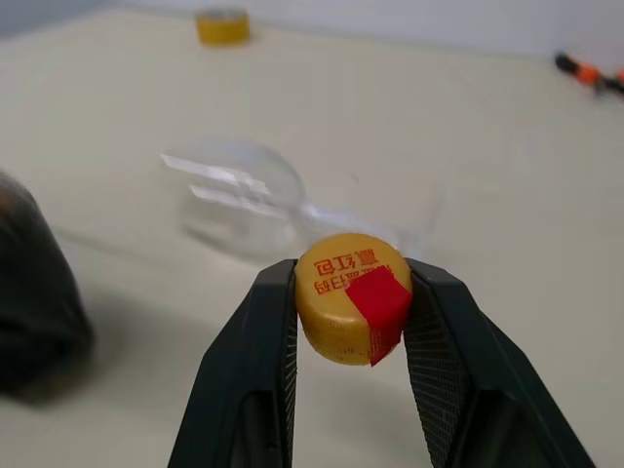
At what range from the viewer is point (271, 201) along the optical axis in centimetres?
23.6

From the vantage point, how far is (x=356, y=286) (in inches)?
3.23

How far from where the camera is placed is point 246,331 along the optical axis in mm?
67

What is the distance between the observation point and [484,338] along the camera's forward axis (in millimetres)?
65

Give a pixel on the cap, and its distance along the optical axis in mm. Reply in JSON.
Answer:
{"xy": [353, 310], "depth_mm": 78}

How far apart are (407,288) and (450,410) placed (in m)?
0.03

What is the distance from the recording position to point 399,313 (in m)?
0.08

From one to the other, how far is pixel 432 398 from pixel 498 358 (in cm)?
1.7

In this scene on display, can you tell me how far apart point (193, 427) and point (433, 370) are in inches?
1.71

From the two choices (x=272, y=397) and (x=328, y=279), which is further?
(x=328, y=279)

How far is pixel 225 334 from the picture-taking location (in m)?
0.07

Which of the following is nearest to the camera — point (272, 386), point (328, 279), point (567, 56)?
point (272, 386)

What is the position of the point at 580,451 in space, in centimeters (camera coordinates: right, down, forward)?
(3.9, 3.1, 5.5)

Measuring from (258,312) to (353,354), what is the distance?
0.97 inches

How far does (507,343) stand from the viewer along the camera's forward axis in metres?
0.07

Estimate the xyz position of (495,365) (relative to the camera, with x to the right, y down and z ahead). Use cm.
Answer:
(3.0, 2.1, 6.2)

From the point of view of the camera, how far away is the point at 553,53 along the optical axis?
20.74 inches
